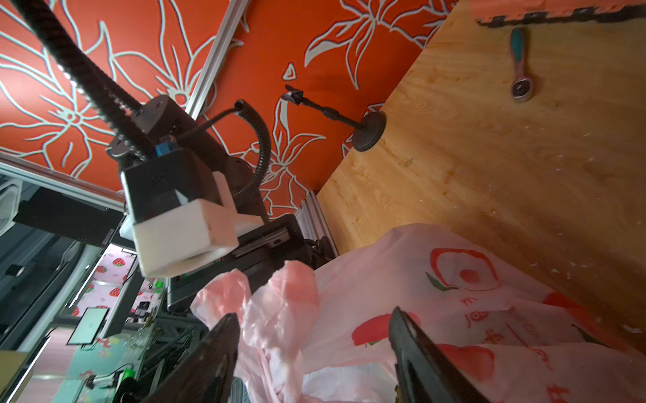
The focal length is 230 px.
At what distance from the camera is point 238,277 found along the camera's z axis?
0.134 metres

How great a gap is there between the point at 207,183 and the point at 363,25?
0.660 m

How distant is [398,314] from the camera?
9.0 cm

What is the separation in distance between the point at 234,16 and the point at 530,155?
61.0cm

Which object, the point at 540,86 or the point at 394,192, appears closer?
the point at 540,86

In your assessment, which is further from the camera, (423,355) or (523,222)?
(523,222)

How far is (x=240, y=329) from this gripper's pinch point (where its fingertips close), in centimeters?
3.1

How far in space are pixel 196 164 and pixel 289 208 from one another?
0.733 metres

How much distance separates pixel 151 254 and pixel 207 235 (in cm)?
2.1

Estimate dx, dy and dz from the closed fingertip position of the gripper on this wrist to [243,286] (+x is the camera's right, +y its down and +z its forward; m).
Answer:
(-0.043, -0.002, 0.036)

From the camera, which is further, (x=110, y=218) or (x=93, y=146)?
(x=110, y=218)

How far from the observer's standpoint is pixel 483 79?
16.78 inches

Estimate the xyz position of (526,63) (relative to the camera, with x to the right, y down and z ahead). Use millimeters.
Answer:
(349, -206, 373)

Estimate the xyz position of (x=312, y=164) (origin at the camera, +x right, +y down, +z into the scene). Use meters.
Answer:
(-0.014, -0.103, 0.762)

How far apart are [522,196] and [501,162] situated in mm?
60

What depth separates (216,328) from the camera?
7.8cm

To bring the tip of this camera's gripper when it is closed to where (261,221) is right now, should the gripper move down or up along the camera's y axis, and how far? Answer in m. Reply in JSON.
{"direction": "up", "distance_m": 0.033}

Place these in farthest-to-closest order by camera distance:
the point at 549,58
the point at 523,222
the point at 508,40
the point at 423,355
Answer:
the point at 508,40 → the point at 549,58 → the point at 523,222 → the point at 423,355

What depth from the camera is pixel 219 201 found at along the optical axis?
0.367 ft

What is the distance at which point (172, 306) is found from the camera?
153 millimetres

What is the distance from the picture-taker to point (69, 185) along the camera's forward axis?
595mm

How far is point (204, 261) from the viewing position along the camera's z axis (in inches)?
3.83

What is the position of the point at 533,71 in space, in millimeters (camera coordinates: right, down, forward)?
(347, -186, 360)

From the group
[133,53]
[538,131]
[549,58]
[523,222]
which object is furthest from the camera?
[133,53]

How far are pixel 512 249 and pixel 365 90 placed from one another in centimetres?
53.8

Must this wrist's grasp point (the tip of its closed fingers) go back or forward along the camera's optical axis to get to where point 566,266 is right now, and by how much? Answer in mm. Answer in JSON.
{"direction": "forward", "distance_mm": 160}

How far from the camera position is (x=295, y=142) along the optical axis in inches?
27.97
